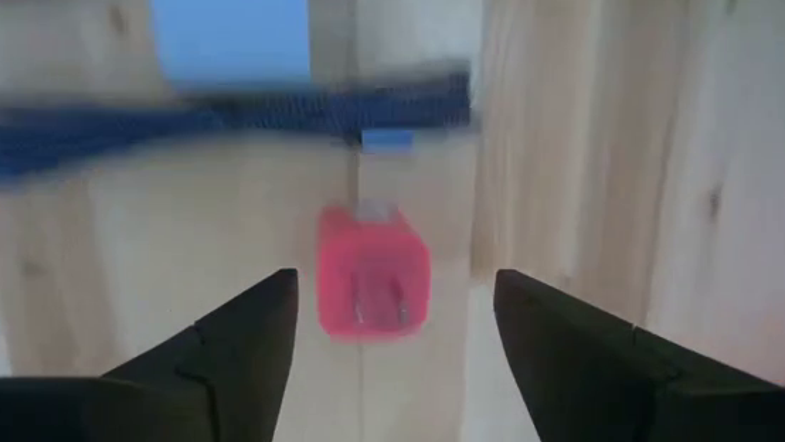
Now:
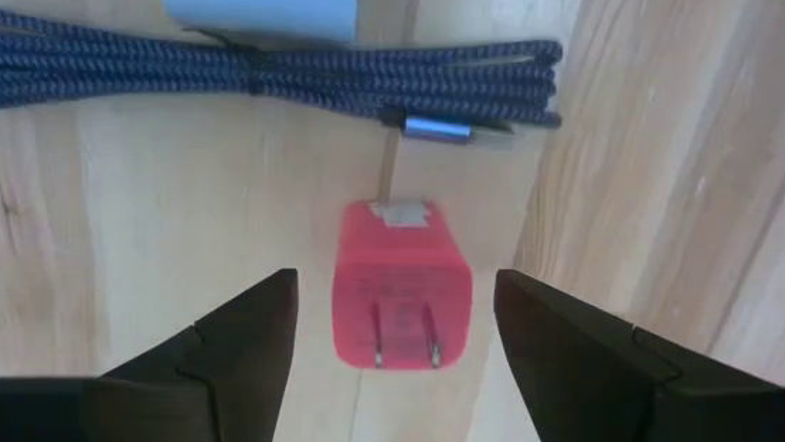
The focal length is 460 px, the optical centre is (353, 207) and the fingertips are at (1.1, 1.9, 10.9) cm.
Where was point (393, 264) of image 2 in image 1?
[365, 248]
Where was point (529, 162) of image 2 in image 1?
[467, 156]
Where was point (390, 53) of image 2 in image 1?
[340, 91]
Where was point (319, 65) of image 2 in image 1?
[287, 107]
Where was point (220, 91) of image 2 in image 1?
[209, 138]
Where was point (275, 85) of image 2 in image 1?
[254, 126]
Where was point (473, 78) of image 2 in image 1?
[407, 96]
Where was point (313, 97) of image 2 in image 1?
[285, 130]
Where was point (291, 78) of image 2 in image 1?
[266, 120]
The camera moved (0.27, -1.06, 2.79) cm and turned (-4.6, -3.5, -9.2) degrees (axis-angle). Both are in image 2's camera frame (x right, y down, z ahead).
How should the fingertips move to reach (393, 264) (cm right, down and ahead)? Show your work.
In image 1: (365, 248)
Lens distortion: small
Corrected for the turn = (365, 248) rotated by (4.6, 3.5, 9.2) degrees = (389, 215)
Disparity in y = 215 - 264 = -49 px
Pixels from centre = 215 - 207 = 8 px
Depth = (focal length * move down - pixels from centre * move ahead) / disparity = (460 * (-1.06) - 8 * 2.79) / (-49) = (-487.6 - 22.32) / (-49) = -509.92 / (-49) = 10.4 cm
Right of the camera = (x - centre x) * depth / focal length = (393 - 353) * 10.4 / 460 = 0.9 cm
Down from the camera = (y - centre y) * depth / focal length = (264 - 207) * 10.4 / 460 = 1.3 cm
From the fingertips = (right, down, depth) - fingertips = (0.9, 1.3, 10.4) - (1.1, 1.9, 10.9) = (-0.2, -0.6, -0.5) cm
Would the fingertips close on that exact spot? yes
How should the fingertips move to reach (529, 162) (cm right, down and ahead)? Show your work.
In image 1: (467, 156)
Lens distortion: small
Corrected for the turn = (467, 156) rotated by (4.6, 3.5, 9.2) degrees = (509, 139)
Disparity in y = 139 - 162 = -23 px
Pixels from centre = 139 - 207 = -68 px
Depth = (focal length * move down - pixels from centre * move ahead) / disparity = (460 * (-1.06) - (-68) * 2.79) / (-23) = (-487.6 - (-189.72)) / (-23) = -297.88 / (-23) = 13.0 cm
Right of the camera = (x - centre x) * depth / focal length = (529 - 353) * 13.0 / 460 = 5.0 cm
Down from the camera = (y - centre y) * depth / focal length = (162 - 207) * 13.0 / 460 = -1.3 cm
From the fingertips = (right, down, depth) - fingertips = (5.0, -1.3, 13.0) - (1.1, 1.9, 10.9) = (3.9, -3.2, 2.1) cm
Would the fingertips close on that exact spot? no
